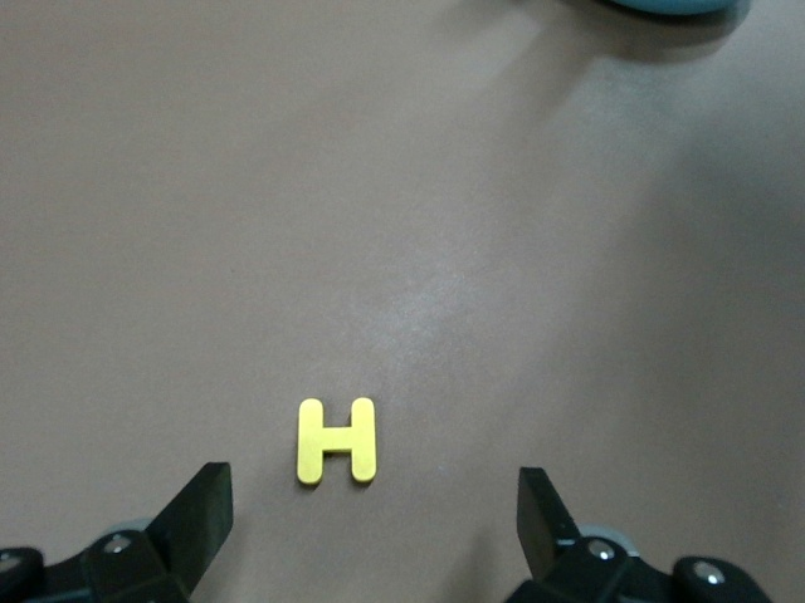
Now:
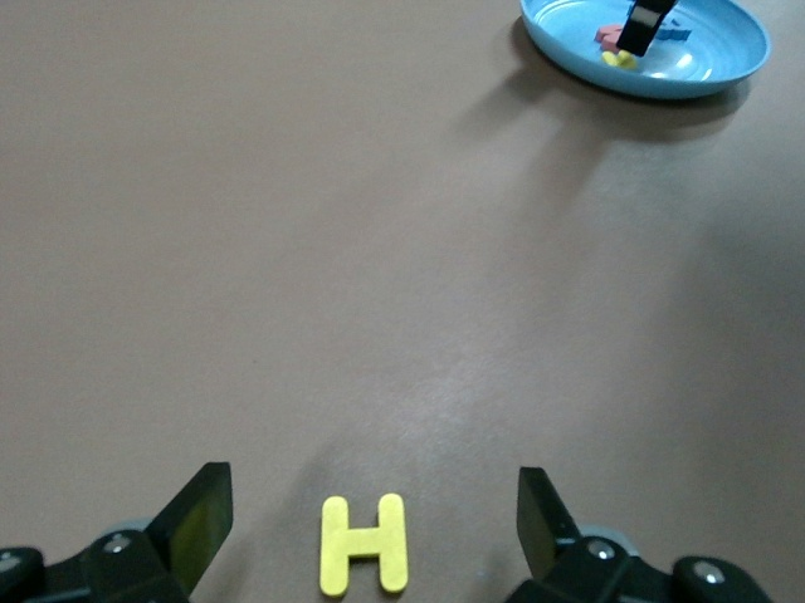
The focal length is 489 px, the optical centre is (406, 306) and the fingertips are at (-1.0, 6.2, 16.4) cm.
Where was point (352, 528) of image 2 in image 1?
[326, 427]
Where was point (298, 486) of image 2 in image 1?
[277, 389]
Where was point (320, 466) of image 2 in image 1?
[297, 372]
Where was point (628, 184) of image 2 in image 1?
[612, 106]
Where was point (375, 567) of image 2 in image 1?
[347, 460]
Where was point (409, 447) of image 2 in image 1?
[381, 357]
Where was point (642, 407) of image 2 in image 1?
[600, 328]
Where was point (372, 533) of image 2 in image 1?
[345, 431]
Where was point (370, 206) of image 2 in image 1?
[347, 113]
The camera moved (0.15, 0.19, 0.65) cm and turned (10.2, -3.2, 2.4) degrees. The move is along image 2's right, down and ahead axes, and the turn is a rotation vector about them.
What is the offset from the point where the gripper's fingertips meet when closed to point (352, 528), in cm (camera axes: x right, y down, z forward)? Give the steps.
In image 1: (326, 427)
Lens distortion: small
Without the rotation = (326, 427) rotated by (-10.2, 3.2, -2.4) degrees = (357, 526)
Shift in x = 357 - 352 = 5 px, too small to triangulate
Estimated depth ≈ 17.8 cm
Right of the camera = (x - centre x) * depth / focal length = (352 - 406) * 17.8 / 489 = -2.0 cm
Down from the camera = (y - centre y) * depth / focal length = (528 - 306) * 17.8 / 489 = 8.1 cm
From the fingertips = (right, down, depth) - fingertips = (-2.0, 8.1, 17.8) - (-1.0, 6.2, 16.4) = (-1.0, 1.9, 1.4) cm
Is that point where the fingertips would close? no
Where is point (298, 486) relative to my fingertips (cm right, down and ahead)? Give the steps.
In image 1: (277, 389)
Lens distortion: small
Without the rotation = (277, 389) rotated by (-10.2, 3.2, -2.4) degrees = (306, 486)
Shift in x = 306 - 298 = 8 px, too small to triangulate
Estimated depth ≈ 18.5 cm
Right of the camera = (x - centre x) * depth / focal length = (298 - 406) * 18.5 / 489 = -4.1 cm
Down from the camera = (y - centre y) * depth / focal length = (486 - 306) * 18.5 / 489 = 6.8 cm
From the fingertips = (right, down, depth) - fingertips = (-4.1, 6.8, 18.5) - (-1.0, 6.2, 16.4) = (-3.1, 0.6, 2.1) cm
Is that point where the fingertips would close? no
